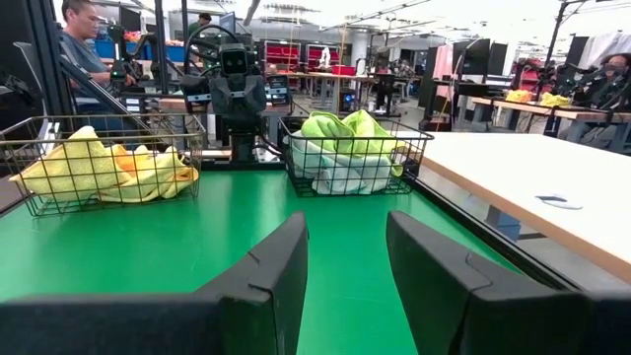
How much depth separates the spot at [562, 101] from the spot at [535, 50]? (in feet) -> 4.6 feet
Quick check: how far is the spot at [337, 168] from the spot at [535, 50]? (in feet) -> 17.4 feet
Need depth of the spot at [286, 28] from the camera. (in feet) -> 15.1 feet
camera to the spot at [406, 162] distance pls
(in feet) -> 2.4 feet
